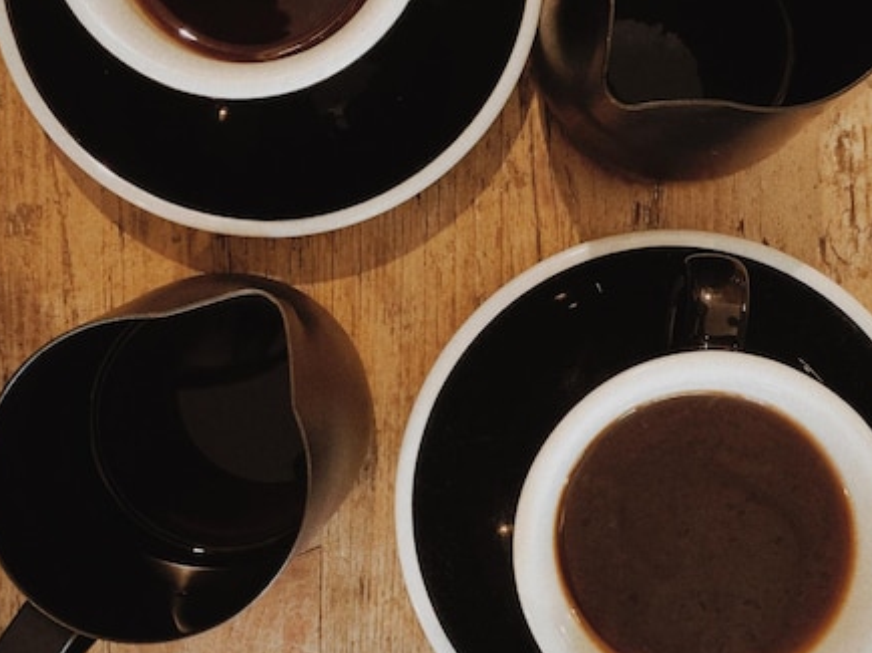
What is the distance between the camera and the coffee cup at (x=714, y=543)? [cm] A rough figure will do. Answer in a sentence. The distance from the camera to the coffee cup at (x=714, y=543) is 41 centimetres.
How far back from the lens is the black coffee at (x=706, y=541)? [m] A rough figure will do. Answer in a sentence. The black coffee at (x=706, y=541) lies at roughly 0.41 metres from the camera.
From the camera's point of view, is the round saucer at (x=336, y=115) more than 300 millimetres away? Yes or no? yes
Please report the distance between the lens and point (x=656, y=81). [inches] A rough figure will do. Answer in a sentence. The camera is separated from point (x=656, y=81) by 17 inches.
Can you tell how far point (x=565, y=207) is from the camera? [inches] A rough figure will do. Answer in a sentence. The distance between the lens and point (x=565, y=207) is 18 inches.
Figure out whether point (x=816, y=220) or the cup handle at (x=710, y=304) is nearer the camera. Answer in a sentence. The cup handle at (x=710, y=304) and point (x=816, y=220) differ in depth, and the closer of them is the cup handle at (x=710, y=304).
